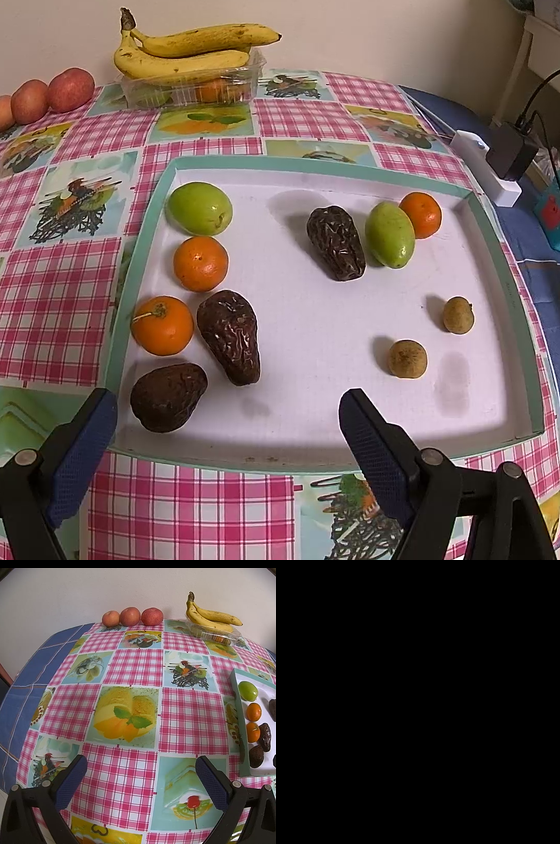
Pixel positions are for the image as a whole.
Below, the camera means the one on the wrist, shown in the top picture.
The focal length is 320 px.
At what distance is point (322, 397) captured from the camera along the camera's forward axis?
182 mm

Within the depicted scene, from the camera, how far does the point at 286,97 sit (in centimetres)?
39.4

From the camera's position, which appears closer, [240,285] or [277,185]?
[240,285]

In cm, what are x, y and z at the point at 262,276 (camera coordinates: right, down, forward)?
(-1.2, -0.3, 22.3)

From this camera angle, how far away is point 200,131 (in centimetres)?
31.4

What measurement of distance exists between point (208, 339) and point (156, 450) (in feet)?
0.243

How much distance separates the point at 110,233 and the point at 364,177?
228 mm

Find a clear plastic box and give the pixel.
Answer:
(196, 89)

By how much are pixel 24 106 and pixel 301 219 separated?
0.477m

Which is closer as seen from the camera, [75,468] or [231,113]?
[75,468]

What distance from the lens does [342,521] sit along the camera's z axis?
0.143m

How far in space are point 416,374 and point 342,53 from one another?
1.681 feet

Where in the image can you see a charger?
[495, 158]

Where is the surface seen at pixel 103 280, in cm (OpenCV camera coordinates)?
(-13.2, -0.2, 21.3)

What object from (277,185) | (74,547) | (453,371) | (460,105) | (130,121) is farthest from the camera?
(460,105)

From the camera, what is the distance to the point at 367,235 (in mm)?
232

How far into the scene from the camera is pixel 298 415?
0.574 ft

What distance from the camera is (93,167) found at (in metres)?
0.281

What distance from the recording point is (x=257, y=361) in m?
0.175
